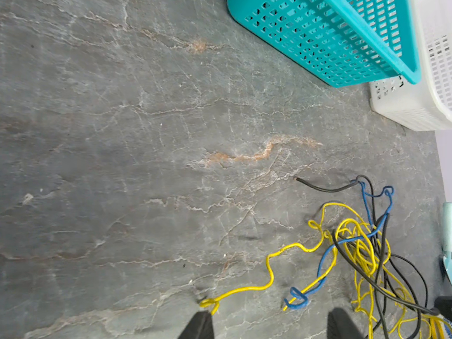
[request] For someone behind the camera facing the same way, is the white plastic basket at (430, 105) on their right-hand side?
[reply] Yes
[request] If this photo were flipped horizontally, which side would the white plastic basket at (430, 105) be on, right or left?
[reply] Left
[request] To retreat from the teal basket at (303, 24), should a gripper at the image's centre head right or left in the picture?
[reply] Left
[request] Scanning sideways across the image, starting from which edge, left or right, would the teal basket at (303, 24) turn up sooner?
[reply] Right
